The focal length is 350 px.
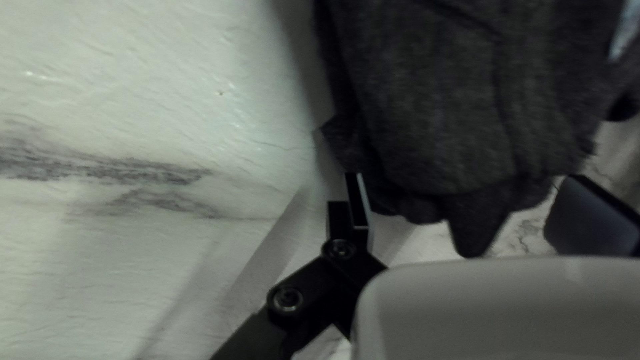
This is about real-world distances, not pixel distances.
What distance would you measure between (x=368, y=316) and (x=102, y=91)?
0.119m

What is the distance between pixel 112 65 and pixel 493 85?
0.141 m

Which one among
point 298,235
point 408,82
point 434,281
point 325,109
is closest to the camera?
point 434,281

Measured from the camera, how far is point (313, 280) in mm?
100

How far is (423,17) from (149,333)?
19.2 cm

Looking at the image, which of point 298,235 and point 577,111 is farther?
point 298,235

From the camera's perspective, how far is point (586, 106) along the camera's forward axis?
0.161 metres

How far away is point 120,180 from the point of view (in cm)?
14.3

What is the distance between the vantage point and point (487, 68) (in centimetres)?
13.1

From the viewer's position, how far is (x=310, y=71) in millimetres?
162

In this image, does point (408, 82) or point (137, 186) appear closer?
point (408, 82)

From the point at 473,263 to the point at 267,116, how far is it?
0.112 meters

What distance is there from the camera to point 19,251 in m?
0.136

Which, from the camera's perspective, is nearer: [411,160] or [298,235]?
[411,160]

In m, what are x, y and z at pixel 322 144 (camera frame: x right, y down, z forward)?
(0.005, -0.019, 0.183)

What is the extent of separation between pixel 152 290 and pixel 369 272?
0.125 meters

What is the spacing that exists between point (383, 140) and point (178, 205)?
0.095 m

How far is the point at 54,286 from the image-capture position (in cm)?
14.8

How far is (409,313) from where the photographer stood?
0.221 ft

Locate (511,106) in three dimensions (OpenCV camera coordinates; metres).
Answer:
(0.078, -0.029, 0.138)

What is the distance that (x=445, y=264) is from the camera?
0.254 ft

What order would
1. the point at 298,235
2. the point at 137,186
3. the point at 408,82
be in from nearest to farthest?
the point at 408,82, the point at 137,186, the point at 298,235

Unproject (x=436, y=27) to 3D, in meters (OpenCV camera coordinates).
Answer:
(0.042, -0.052, 0.120)
